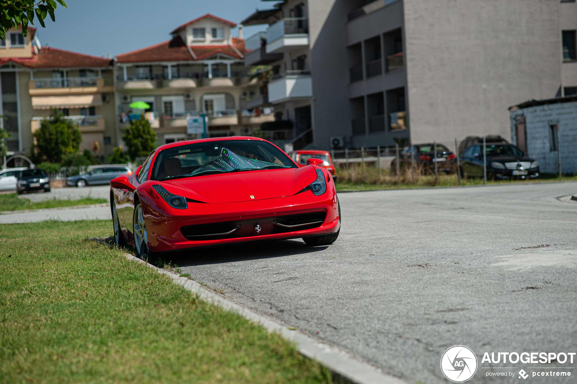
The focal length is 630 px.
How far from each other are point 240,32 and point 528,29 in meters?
47.3

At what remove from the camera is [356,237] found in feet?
27.7

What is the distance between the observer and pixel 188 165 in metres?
7.86

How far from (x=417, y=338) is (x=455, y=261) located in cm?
261

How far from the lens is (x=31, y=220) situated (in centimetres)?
1558

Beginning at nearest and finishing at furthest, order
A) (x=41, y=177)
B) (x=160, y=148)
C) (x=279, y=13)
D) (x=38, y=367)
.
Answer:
(x=38, y=367)
(x=160, y=148)
(x=41, y=177)
(x=279, y=13)

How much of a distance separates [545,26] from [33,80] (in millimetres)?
53071

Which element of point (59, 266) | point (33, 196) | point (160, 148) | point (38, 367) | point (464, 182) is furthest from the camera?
point (33, 196)

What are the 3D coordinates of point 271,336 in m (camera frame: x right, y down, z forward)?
(-0.10, 0.83, 3.60)

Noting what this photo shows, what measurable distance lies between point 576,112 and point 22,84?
59715mm

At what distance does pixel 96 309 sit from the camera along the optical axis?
4.55m

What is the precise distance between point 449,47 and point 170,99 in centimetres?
3981

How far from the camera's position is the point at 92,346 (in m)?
3.61

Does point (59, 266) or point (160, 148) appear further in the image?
point (160, 148)

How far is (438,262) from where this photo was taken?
6.11 metres

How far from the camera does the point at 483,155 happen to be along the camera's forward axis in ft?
78.9

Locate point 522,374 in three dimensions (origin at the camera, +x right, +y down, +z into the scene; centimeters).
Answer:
(114, 89, 305)

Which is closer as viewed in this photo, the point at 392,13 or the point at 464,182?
the point at 464,182

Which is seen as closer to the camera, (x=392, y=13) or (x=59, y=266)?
(x=59, y=266)

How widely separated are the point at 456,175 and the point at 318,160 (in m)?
19.4

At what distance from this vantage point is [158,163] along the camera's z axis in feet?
26.1

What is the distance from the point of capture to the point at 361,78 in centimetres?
4150

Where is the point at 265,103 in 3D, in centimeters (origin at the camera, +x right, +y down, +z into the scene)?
(-201, -771, 5444)
